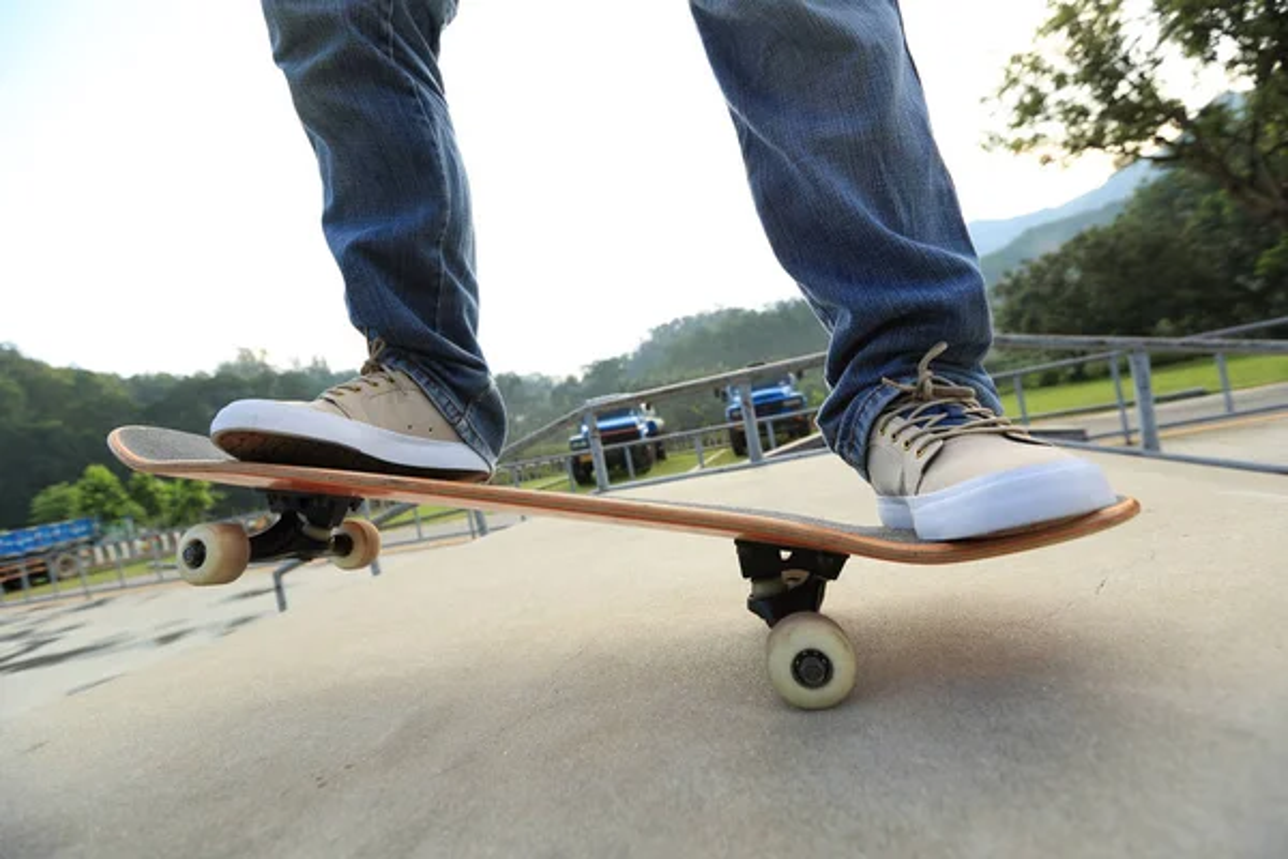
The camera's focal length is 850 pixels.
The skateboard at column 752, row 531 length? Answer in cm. 71.7
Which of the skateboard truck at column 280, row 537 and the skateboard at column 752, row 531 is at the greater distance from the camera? skateboard truck
